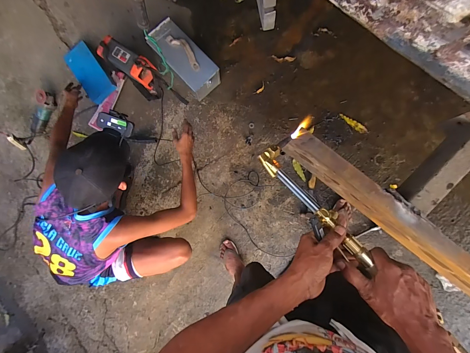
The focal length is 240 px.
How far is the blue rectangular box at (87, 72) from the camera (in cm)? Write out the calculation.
Endpoints: (71, 48), (106, 97)
Actual span ≈ 30.8 cm
Span in the image = √((106 - 71)² + (97 - 48)²) = 60 px
Distance = focal length × actual span / span in the image = 240 × 30.8 / 60 = 123.2 cm
